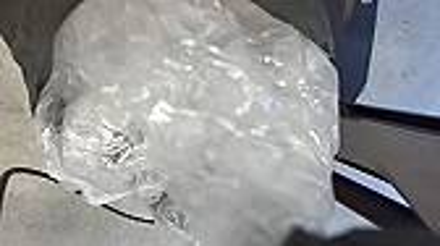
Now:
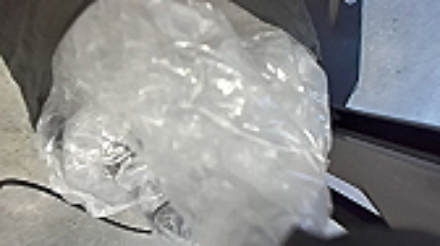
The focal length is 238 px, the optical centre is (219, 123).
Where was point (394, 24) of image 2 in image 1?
[404, 26]
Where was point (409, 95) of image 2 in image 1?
[412, 98]
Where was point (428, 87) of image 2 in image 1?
[431, 91]
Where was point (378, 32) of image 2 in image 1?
[388, 33]
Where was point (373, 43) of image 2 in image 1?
[381, 43]
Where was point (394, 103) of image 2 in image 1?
[396, 105]
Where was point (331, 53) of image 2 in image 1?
[342, 52]
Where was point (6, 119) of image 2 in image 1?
[11, 100]
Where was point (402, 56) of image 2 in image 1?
[408, 58]
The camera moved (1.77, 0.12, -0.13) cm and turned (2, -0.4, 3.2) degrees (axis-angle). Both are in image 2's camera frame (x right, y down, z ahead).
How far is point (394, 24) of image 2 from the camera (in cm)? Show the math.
In image 1: (404, 26)
Lens distortion: small
Without the rotation = (404, 26) rotated by (-2, 0.4, -3.2) degrees = (399, 25)
Disparity in x = 399 - 394 = 5 px, too small to triangulate
Depth ≈ 104.2 cm
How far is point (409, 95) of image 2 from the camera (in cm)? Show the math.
In image 1: (412, 98)
Lens distortion: small
Without the rotation = (412, 98) rotated by (-2, 0.4, -3.2) degrees = (413, 95)
Disparity in x = 413 - 409 = 4 px, too small to triangulate
Depth ≈ 121.2 cm
